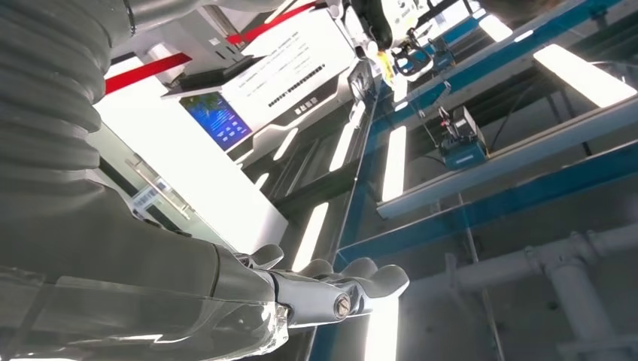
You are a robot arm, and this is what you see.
* **lens-to-spot at [421, 66] distance:** 2.11 m
* **the spot at [346, 16] depth from viewpoint:** 1.82 m
* **depth of the spot at [381, 50]:** 1.98 m
* **depth to the spot at [396, 54]:** 2.06 m
